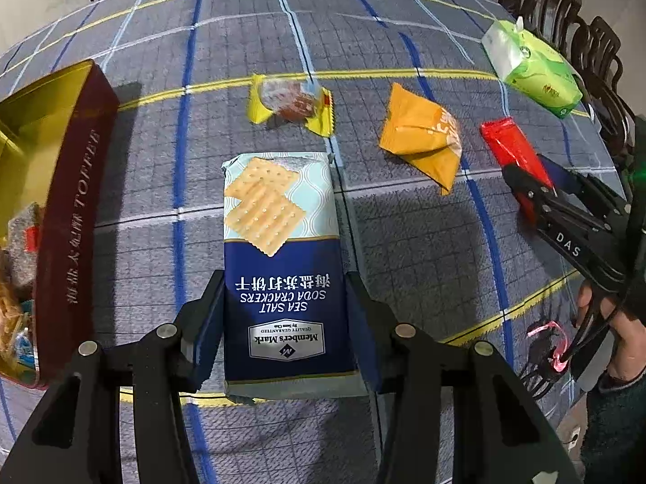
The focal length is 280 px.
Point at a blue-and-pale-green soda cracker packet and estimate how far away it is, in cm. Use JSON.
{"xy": [286, 322], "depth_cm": 10.3}
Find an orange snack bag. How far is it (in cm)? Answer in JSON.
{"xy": [419, 131], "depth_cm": 15.7}
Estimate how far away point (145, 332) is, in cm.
13.4
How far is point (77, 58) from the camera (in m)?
0.237
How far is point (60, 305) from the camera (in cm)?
11.0
